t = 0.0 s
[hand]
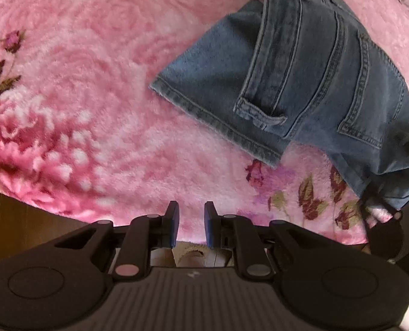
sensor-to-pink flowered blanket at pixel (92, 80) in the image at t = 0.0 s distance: 219 mm
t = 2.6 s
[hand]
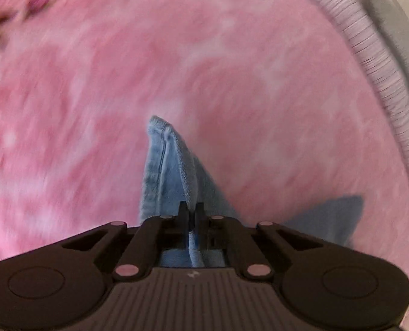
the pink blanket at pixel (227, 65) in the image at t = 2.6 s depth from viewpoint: 282 mm
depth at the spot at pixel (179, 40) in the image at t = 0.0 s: 250 mm
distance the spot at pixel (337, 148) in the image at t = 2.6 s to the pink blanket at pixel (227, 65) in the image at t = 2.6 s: 241 mm
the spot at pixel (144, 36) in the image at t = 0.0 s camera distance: 241 mm
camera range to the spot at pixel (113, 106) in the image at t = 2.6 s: 204 mm
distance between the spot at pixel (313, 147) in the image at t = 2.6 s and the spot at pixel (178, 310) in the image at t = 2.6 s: 338 mm
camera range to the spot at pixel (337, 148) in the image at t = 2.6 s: 358 mm
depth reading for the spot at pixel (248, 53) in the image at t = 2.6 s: 306 mm
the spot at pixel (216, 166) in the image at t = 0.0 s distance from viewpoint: 243 mm
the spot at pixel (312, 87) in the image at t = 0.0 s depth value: 189 mm
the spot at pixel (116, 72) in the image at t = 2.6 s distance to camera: 211 mm
